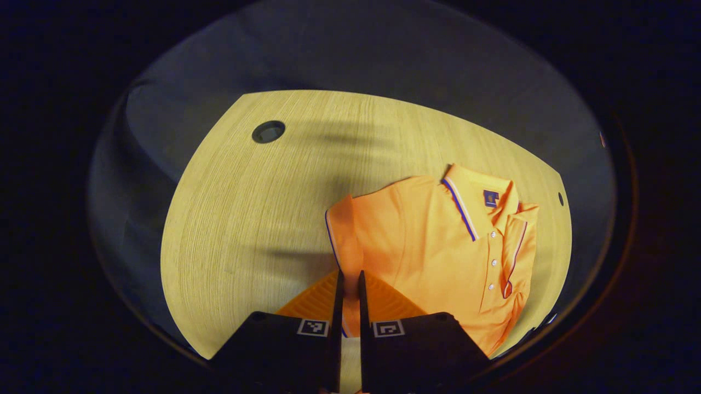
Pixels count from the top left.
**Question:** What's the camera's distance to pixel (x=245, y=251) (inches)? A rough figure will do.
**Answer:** About 7 in.

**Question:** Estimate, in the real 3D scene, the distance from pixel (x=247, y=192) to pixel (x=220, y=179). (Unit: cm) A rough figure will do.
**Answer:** About 6 cm.

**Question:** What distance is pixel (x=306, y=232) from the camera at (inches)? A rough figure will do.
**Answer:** About 7 in.

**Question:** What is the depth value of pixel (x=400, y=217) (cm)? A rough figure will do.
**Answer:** About 20 cm.

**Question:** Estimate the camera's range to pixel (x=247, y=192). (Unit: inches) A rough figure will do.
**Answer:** About 8 in.

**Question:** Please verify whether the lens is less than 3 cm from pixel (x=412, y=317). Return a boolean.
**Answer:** False

